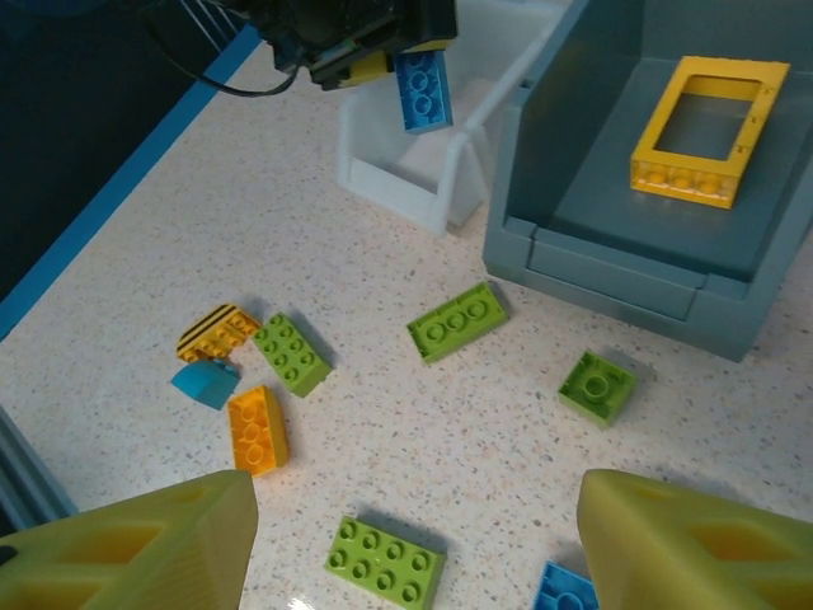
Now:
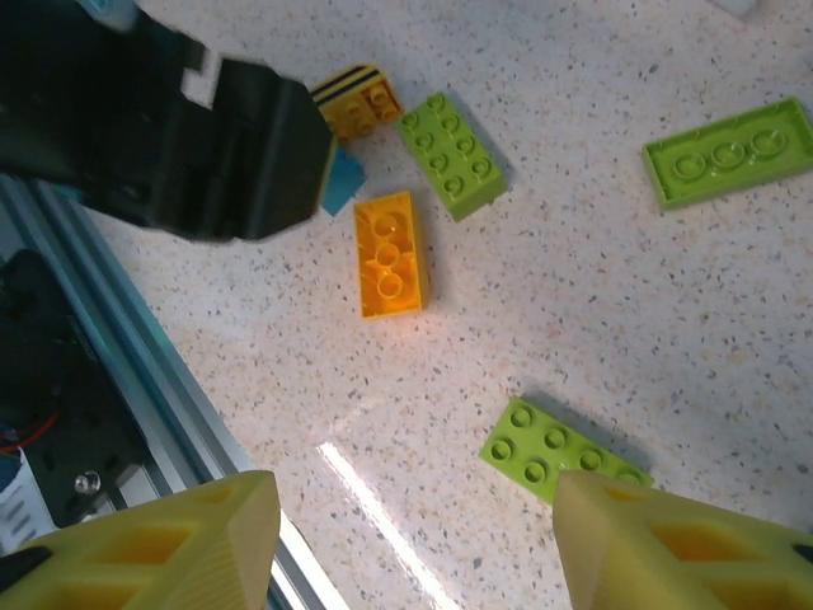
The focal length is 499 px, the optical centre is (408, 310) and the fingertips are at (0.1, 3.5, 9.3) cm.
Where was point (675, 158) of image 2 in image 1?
[426, 329]
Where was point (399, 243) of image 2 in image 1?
[260, 422]
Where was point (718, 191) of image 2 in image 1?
[457, 344]
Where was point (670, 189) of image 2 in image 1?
[426, 349]
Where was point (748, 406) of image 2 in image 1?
[499, 487]
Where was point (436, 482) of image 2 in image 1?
[306, 601]
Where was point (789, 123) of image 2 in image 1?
[486, 296]
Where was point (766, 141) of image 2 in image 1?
[477, 308]
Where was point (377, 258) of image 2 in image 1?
[245, 436]
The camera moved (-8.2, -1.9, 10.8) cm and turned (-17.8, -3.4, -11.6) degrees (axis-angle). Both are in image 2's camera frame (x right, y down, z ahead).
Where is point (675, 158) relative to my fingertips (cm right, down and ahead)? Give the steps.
Same point in image 1: (426, 329)
Lens distortion: small
Corrected for the turn = (426, 329) rotated by (17.8, 3.4, 11.6) degrees = (469, 178)
Parallax in x = 469 - 675 = -206 px
Pixels from centre = 469 - 408 = 61 px
Depth = (focal length * move right - pixels from centre * move ahead) / parallax = (499 * (-8.2) - 61 * 10.8) / (-206) = (-4091.8 - 658.8) / (-206) = -4750.6 / (-206) = 23.1 cm
Right of the camera: about 12.5 cm
Down from the camera: about -7.1 cm
From the fingertips = (right, down, depth) - fingertips = (12.5, -7.1, 23.1) - (0.1, 3.5, 9.3) = (12.4, -10.6, 13.8) cm
Is that point where the fingertips would close? no
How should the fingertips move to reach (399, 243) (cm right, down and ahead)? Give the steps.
Same point in image 1: (260, 422)
Lens distortion: small
Corrected for the turn = (260, 422) rotated by (17.8, 3.4, 11.6) degrees = (290, 237)
Parallax in x = 290 - 399 = -109 px
Pixels from centre = 290 - 408 = -118 px
Depth = (focal length * move right - pixels from centre * move ahead) / parallax = (499 * (-8.2) - (-118) * 10.8) / (-109) = (-4091.8 - (-1274.4)) / (-109) = -2817.4 / (-109) = 25.8 cm
Right of the camera = (x - centre x) * depth / focal length = (399 - 408) * 25.8 / 499 = -0.5 cm
Down from the camera = (y - centre y) * depth / focal length = (243 - 310) * 25.8 / 499 = -3.5 cm
From the fingertips = (right, down, depth) - fingertips = (-0.5, -3.5, 25.8) - (0.1, 3.5, 9.3) = (-0.6, -7.0, 16.5) cm
Is that point where the fingertips would close? no
